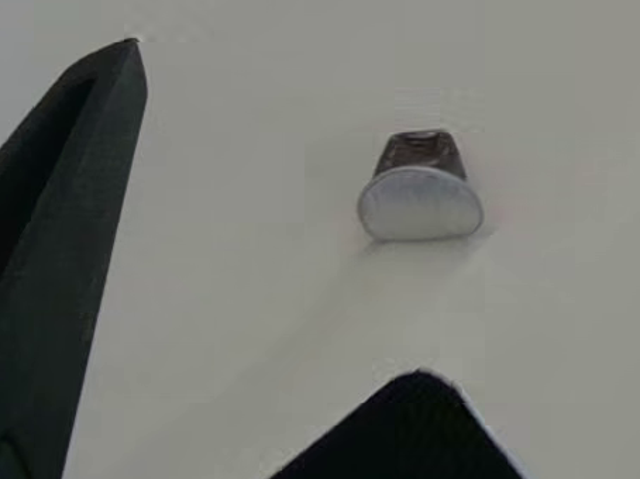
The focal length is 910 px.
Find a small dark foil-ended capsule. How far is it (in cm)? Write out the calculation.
Location: (416, 202)
Opposite edges: (414, 131), (422, 239)
Size in pixels = √((422 − 414)² + (239 − 131)²) = 108 px
Actual size ≈ 3.2 cm
Depth = focal length × actual size ÷ size in pixels = 910 × 3.2 ÷ 108 = 27.0 cm
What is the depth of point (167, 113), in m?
0.317
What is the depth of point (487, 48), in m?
0.308
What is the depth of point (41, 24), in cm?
34.7
